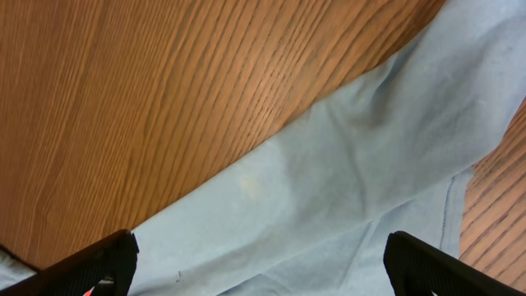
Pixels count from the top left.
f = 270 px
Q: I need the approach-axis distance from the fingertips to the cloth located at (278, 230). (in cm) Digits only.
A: 13.1
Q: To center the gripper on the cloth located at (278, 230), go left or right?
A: right
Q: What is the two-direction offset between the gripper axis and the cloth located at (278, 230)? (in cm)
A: 1.6 to the right and 11.1 down
